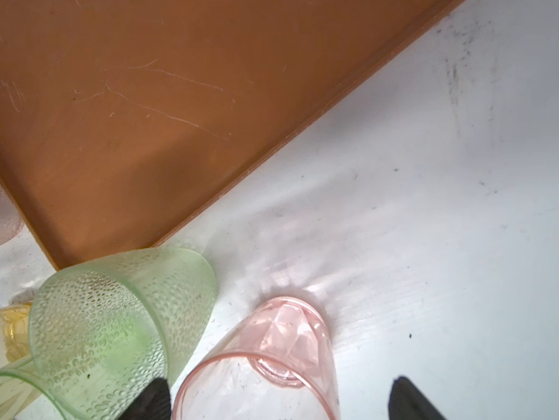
Query: Would a sideways shift to the camera's right take the gripper toward or away from the dimpled green tumbler at (x=94, y=359)? Format: JSON
Result: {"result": "away from"}
Query: In a horizontally flipped print of this photo, which half, left or right, should you tell a friend to check for the dimpled green tumbler at (x=94, y=359)? Format: JSON
Result: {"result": "right"}
